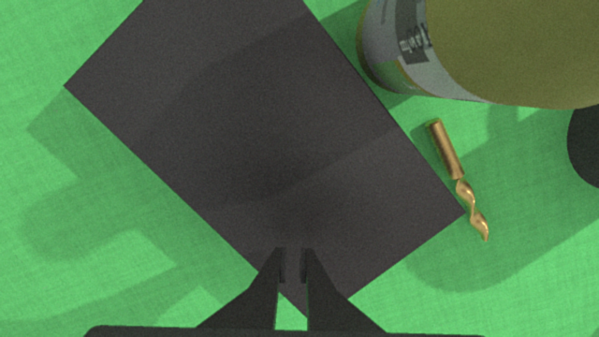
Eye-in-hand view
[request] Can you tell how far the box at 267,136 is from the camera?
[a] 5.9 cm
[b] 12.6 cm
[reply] [b]
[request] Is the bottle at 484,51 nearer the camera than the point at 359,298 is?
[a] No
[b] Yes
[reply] [b]
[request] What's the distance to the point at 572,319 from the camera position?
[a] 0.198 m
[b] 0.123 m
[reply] [a]
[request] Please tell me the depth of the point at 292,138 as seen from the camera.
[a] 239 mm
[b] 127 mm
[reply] [b]
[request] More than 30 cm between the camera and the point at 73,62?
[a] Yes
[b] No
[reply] [b]
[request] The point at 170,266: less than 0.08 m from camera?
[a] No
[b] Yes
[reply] [a]
